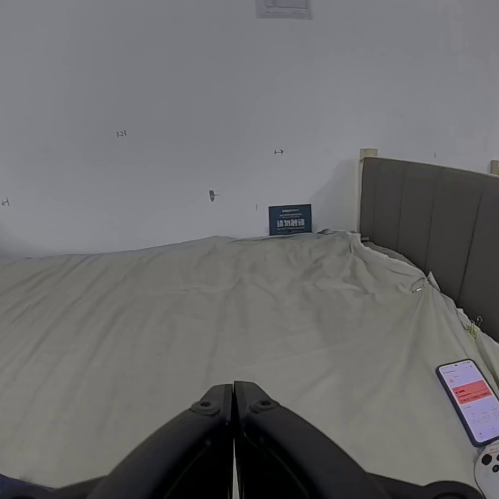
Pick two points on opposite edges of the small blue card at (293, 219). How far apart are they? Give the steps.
Physical size ~ 17.5 cm
Edge pixels: (269, 221), (311, 218)
Apparent size = sqrt((311 - 269)**2 + (221 - 218)**2) = 42 px
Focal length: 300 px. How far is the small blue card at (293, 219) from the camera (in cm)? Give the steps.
Depth = focal length * physical size / apparent size = 300 * 17.5 / 42 = 125.0 cm
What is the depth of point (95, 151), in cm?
107.9
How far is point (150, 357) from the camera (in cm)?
52.1
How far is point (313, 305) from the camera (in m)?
0.644
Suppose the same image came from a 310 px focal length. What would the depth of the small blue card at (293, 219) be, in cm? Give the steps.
Depth = focal length * physical size / apparent size = 310 * 17.5 / 42 = 129.2 cm
